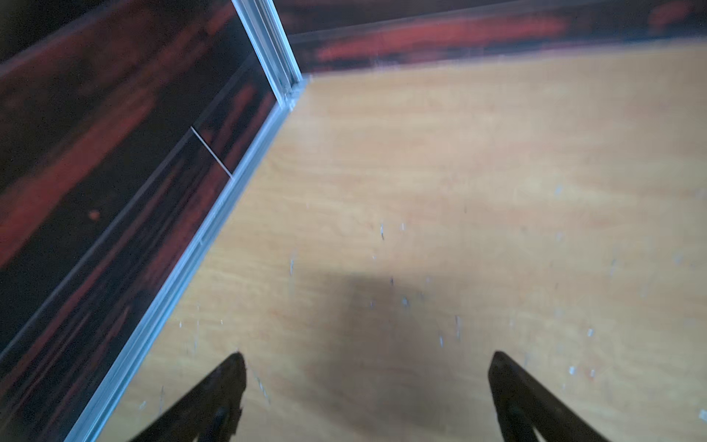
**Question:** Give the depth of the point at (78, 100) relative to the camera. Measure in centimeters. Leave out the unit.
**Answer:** 21.5

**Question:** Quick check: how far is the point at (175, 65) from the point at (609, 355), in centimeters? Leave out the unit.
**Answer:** 45.9

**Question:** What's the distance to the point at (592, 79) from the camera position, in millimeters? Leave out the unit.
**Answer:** 270

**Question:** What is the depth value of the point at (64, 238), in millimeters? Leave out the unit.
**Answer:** 215

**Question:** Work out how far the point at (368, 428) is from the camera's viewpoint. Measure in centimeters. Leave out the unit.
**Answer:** 15.1

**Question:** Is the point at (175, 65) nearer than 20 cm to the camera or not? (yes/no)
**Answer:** No.

